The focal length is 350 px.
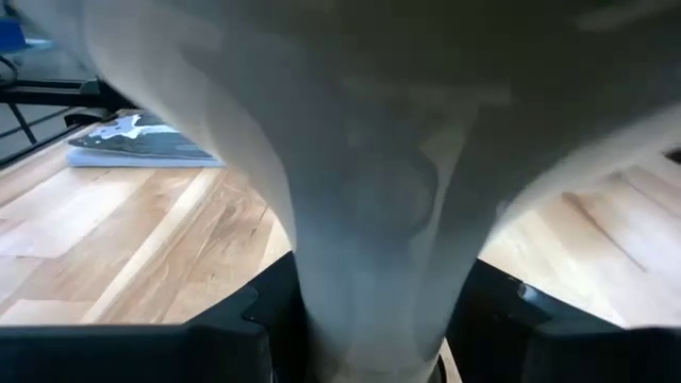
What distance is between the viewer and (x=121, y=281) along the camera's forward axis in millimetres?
213

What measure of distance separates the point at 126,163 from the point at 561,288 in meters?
0.385

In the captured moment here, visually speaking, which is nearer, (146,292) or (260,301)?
(260,301)

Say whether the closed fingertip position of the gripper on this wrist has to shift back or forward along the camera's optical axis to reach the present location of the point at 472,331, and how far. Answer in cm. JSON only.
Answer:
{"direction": "back", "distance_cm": 3.1}

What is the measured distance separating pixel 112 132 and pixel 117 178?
99 mm

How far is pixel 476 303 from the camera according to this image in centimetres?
7.5

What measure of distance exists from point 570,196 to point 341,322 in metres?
0.335

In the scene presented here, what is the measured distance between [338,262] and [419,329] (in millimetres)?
24

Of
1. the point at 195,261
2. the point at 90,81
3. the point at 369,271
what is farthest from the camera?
the point at 90,81

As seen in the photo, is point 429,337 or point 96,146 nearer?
point 429,337

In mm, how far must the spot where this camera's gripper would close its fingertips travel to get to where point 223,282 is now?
142

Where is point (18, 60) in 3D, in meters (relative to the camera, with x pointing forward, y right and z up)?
(0.548, -0.514, 0.213)

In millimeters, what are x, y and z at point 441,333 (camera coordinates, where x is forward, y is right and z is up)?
(77, 22, -31)

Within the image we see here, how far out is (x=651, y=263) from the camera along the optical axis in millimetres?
248

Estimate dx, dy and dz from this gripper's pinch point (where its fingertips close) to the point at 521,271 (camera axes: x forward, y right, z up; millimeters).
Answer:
(126, 112, -34)

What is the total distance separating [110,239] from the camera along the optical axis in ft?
0.809

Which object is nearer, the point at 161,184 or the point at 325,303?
the point at 325,303

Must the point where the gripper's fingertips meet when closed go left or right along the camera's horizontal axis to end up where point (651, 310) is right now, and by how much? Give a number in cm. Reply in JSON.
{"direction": "right", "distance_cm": 17.9}

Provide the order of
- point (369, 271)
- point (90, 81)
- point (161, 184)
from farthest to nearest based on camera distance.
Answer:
1. point (90, 81)
2. point (161, 184)
3. point (369, 271)

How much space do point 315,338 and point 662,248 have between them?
12.27 inches

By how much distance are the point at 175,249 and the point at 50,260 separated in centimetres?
7.7

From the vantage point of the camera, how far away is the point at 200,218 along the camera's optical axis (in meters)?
0.274

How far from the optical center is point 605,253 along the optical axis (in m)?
0.256

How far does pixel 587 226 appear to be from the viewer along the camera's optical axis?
0.284m

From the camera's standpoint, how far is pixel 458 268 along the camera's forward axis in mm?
63

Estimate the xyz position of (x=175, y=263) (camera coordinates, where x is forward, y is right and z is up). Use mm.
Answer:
(229, -111, -46)

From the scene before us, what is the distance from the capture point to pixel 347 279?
0.064m
